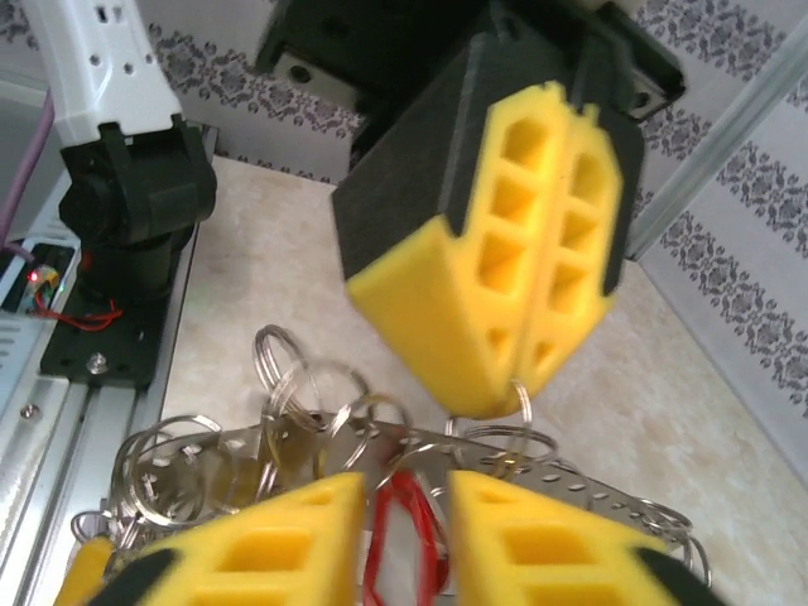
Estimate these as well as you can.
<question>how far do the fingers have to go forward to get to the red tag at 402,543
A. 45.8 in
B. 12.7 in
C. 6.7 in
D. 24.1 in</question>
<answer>C</answer>
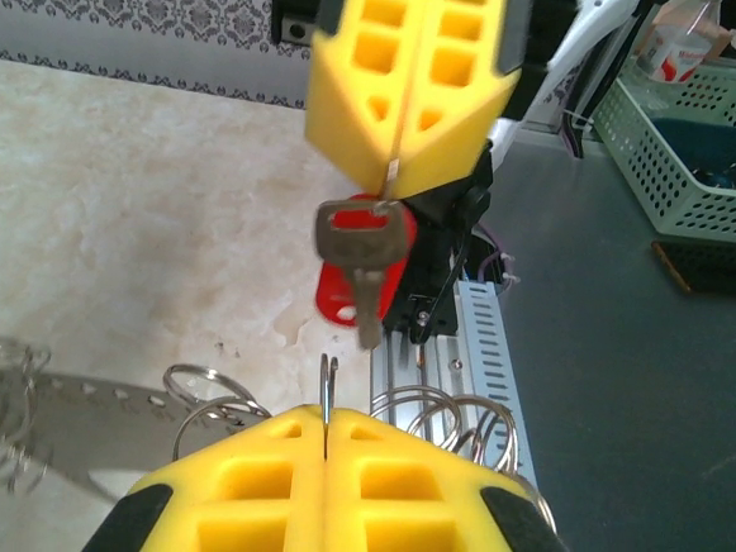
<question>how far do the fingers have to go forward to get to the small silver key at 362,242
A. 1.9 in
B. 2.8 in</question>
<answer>A</answer>
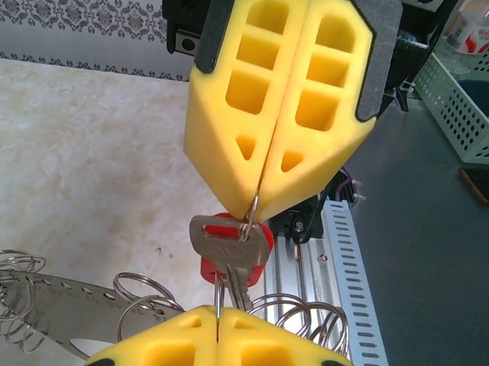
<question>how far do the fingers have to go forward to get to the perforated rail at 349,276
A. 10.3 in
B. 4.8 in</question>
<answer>A</answer>
